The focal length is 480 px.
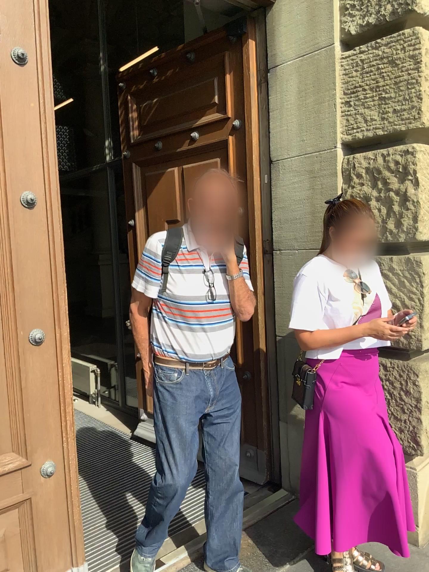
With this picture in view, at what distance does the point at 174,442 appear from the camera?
76.1 inches

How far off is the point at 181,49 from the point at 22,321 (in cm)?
219

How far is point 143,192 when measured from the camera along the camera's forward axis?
3533 millimetres

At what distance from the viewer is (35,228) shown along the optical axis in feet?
5.89

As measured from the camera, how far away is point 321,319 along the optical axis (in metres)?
1.97

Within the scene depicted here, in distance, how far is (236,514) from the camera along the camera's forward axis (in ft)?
7.00

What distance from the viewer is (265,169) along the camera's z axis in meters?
2.78

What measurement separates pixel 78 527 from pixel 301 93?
7.63 feet

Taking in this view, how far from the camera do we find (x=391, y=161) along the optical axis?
2.23 metres

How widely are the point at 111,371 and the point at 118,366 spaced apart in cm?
7

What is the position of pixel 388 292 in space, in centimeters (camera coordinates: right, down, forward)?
(84, 6, 228)

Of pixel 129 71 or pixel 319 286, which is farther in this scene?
pixel 129 71

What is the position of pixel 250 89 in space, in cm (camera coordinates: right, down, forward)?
(21, -111, 279)

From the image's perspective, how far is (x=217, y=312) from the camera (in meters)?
2.00

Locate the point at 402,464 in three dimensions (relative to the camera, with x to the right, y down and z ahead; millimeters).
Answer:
(870, 853, 2199)

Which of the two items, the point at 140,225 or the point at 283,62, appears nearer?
the point at 283,62

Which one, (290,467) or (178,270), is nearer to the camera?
(178,270)

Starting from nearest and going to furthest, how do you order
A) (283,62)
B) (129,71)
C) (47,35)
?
(47,35) < (283,62) < (129,71)

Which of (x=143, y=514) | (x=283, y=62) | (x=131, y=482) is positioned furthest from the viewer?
(x=131, y=482)

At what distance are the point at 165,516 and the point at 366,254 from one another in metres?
1.50

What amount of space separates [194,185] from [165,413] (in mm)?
1659

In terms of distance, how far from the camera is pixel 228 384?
215 centimetres

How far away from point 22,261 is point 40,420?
62 cm
